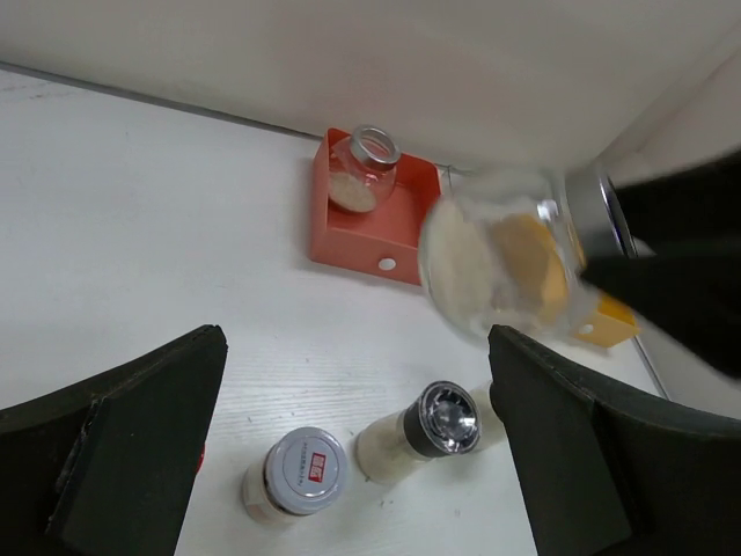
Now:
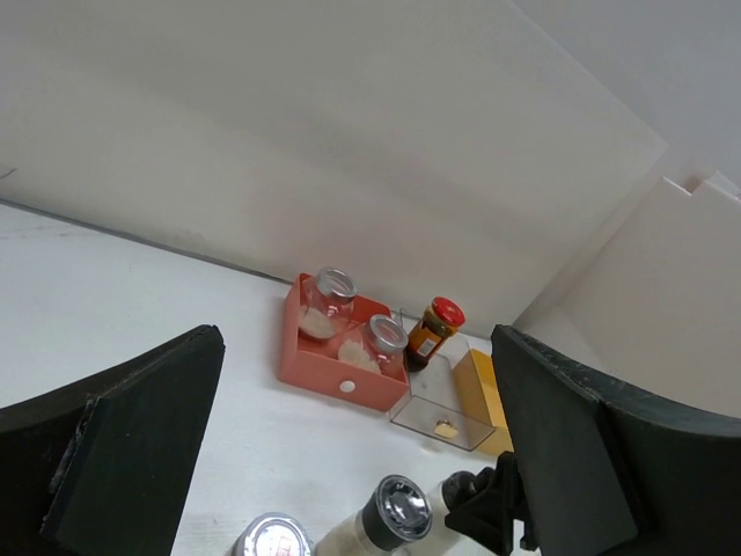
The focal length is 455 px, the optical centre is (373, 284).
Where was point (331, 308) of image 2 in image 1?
[370, 177]
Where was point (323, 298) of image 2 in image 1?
[359, 165]
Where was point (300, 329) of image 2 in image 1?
[332, 202]
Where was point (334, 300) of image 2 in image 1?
[372, 167]
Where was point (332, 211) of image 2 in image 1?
[363, 44]
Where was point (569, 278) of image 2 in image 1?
[657, 119]
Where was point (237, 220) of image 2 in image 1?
[247, 63]
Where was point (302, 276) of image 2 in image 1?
[332, 132]
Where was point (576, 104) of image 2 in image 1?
out of view
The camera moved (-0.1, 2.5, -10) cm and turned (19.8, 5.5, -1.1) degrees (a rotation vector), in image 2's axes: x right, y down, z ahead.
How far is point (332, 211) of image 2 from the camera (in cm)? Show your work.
In image 1: (363, 44)
Lens distortion: small
Corrected for the turn = (363, 44) rotated by (-19.8, -5.5, 1.1) degrees = (325, 219)
Parallax in y = 219 - 211 = 8 px, too small to triangulate
Depth ≈ 77.5 cm
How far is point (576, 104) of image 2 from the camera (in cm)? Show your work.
In image 1: out of view, so can't triangulate
Depth ≈ 76.9 cm
